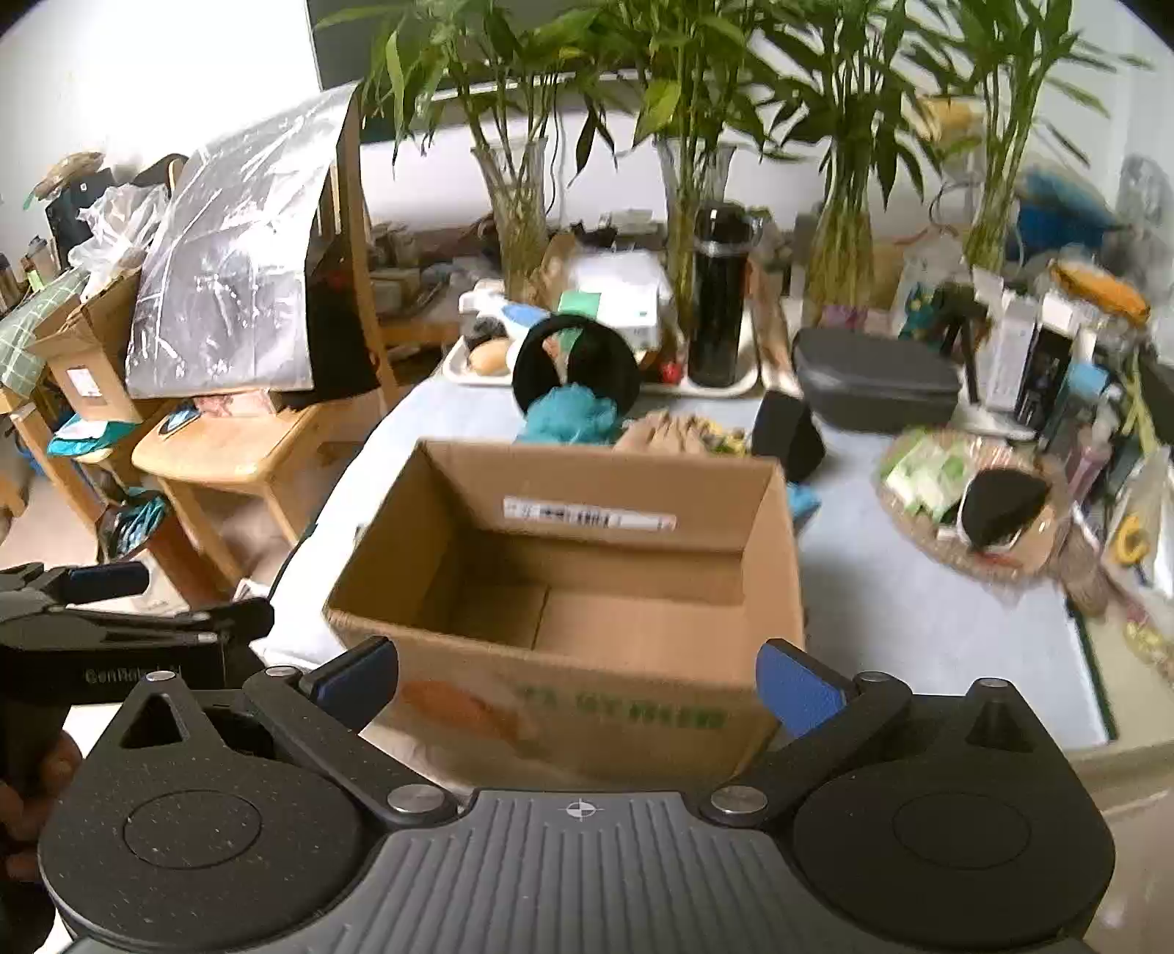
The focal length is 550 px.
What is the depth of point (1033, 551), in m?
0.43
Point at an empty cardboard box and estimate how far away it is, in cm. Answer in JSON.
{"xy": [587, 580], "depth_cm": 46.5}
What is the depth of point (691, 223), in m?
0.66
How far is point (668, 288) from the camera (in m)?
0.72
